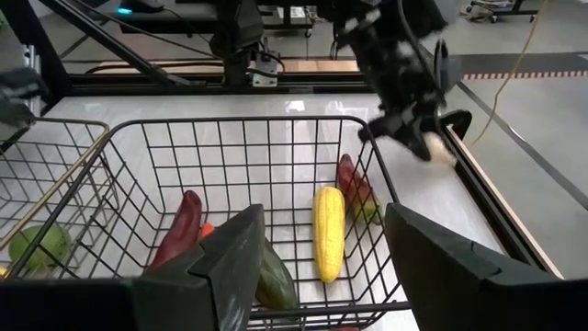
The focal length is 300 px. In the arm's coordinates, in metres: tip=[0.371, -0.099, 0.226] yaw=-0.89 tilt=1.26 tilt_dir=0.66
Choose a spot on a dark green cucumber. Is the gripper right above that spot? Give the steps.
Dark green cucumber: pixel (277, 298)
Going straight down, the gripper lands: below the image
Offset right in the image ~ -0.022 m
Offset up in the image ~ 0.076 m
Image right, in the arm's axes = (cos(yaw), sin(yaw)) = (cos(-0.89), sin(-0.89)) = (0.629, -0.777)
Image up, in the arm's axes = (-sin(yaw), cos(yaw)) = (0.777, 0.629)
Move = offset right * image right + offset up * image up = -0.022 * (0.629, -0.777) + 0.076 * (0.777, 0.629) = (0.045, 0.065) m
Target = tip + move = (0.371, -0.099) + (0.045, 0.065) = (0.416, -0.034) m
Distance to move = sqrt(0.045**2 + 0.065**2) = 0.079 m
Lined up (within 0.02 m)? 0.079 >= 0.02, so no
